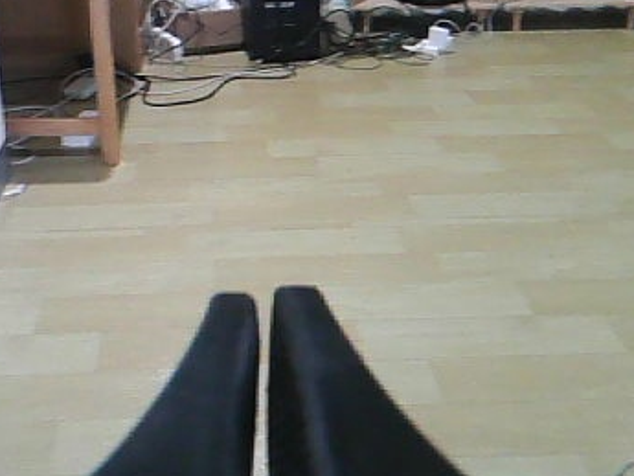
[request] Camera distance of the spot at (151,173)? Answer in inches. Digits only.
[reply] 92.4
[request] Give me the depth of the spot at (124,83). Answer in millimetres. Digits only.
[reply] 2941
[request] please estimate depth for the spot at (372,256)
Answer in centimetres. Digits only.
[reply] 200.6
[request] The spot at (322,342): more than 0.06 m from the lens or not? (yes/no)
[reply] Yes.
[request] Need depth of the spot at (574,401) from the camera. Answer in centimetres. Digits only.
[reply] 161.1
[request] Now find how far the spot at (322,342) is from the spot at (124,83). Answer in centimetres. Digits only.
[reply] 295.2
